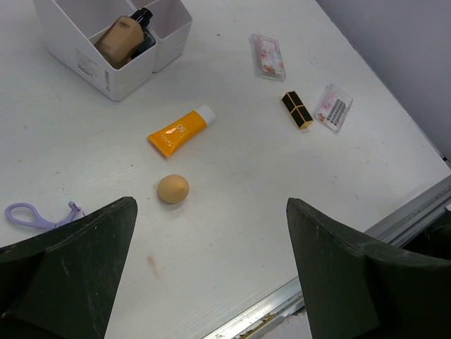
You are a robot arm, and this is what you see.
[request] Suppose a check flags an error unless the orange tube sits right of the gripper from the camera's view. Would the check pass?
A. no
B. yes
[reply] A.
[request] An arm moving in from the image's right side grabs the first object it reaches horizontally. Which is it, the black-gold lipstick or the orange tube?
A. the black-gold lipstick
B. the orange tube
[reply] A.
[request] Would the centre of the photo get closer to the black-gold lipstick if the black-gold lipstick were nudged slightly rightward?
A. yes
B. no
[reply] B.
